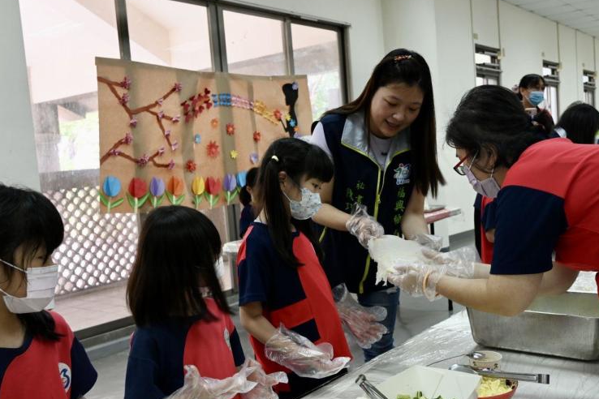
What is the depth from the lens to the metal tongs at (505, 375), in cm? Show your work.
Edges: (449, 368), (549, 380)
Real size across the view ≈ 22.1 cm
Size in pixels = √((549 - 449)² + (380 - 368)²) = 101 px
Focal length ≈ 560 px
Distance from the camera = focal length · real size / size in pixels = 560 · 22.1 / 101 = 122.5 cm
